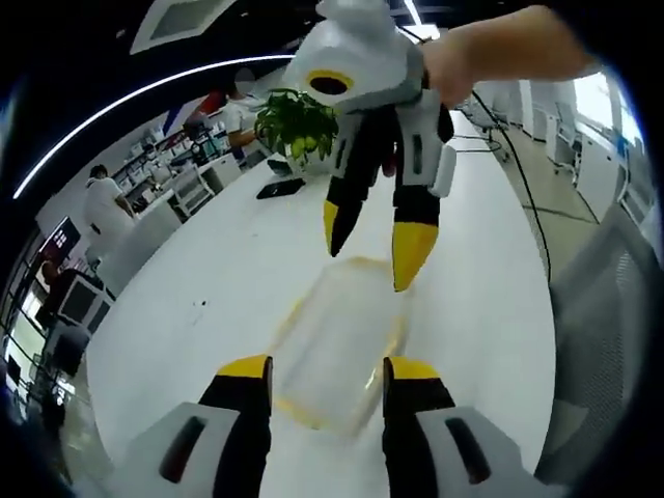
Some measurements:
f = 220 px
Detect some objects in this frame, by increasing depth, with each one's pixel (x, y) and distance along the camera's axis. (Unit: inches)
clear plastic tray: [328, 354], 9.8 in
green potted plant: [292, 123], 21.7 in
black smartphone: [289, 187], 26.1 in
white office chair: [191, 192], 99.7 in

